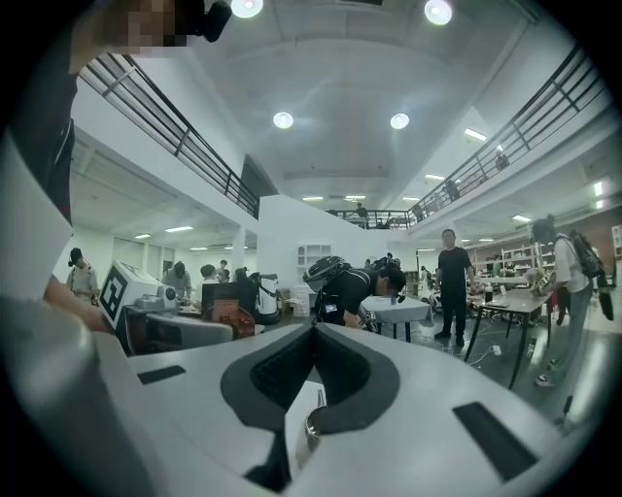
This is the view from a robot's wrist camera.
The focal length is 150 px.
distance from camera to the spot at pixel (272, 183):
21.4 ft
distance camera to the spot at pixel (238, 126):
11.3 ft
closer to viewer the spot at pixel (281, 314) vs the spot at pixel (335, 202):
the spot at pixel (281, 314)
